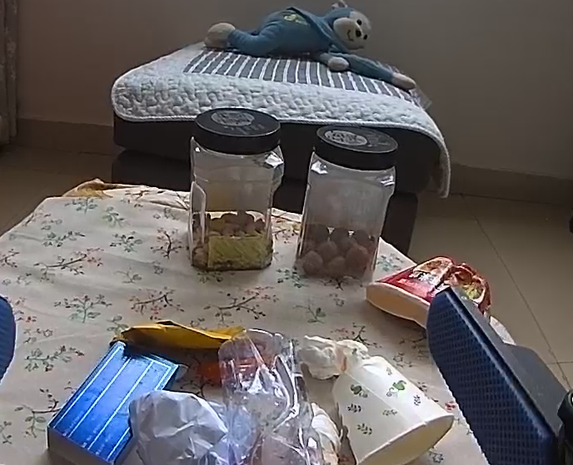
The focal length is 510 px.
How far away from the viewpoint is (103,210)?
642mm

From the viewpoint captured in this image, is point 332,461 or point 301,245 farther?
point 301,245

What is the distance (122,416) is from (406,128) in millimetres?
624

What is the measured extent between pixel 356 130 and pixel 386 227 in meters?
0.34

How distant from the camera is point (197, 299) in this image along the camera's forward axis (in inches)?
20.66

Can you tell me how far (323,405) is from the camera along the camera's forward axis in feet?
1.39

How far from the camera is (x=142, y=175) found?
34.25 inches

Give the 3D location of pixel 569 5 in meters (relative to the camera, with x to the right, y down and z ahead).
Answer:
(0.866, -0.626, 1.251)

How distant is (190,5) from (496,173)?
1.04 m

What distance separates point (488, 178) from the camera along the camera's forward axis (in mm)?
1500

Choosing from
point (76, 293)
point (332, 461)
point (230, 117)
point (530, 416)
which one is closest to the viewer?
point (530, 416)

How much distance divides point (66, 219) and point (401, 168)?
527 millimetres

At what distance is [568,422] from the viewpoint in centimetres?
7.5

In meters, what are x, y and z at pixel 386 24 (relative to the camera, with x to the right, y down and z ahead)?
(0.286, -0.555, 1.302)

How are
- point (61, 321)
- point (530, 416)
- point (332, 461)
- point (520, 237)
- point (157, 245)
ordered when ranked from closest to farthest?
1. point (530, 416)
2. point (332, 461)
3. point (61, 321)
4. point (157, 245)
5. point (520, 237)

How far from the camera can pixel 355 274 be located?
0.59 m

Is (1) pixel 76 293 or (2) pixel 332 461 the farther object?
(1) pixel 76 293

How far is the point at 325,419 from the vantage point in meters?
0.38

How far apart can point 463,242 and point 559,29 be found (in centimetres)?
70.9

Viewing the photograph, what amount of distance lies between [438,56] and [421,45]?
0.192 ft

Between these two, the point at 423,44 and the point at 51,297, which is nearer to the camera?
the point at 51,297

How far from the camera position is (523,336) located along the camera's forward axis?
0.94 m

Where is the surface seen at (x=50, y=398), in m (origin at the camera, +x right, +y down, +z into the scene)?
(-0.187, 0.143, 0.375)
